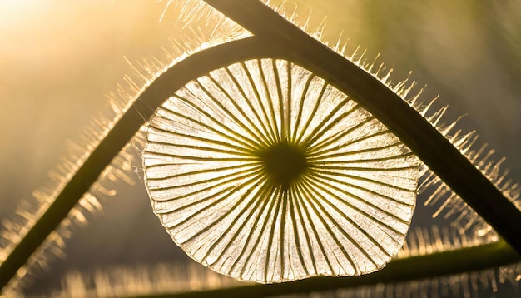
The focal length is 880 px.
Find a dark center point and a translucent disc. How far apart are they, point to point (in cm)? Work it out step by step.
Dark center point: at (284, 164), depth ~ 6.3 cm
Translucent disc: at (278, 176), depth ~ 6.3 cm
Difference across the image ~ 0.1 cm
Depth difference = 6.3 - 6.3 = 0.0 cm
Straight-line distance = sqrt(difference across the image**2 + depth difference**2) = sqrt(0.1**2 + 0.0**2) = 0.1 cm
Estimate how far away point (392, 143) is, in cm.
6.1
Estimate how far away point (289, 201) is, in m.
0.06
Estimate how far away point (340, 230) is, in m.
0.06
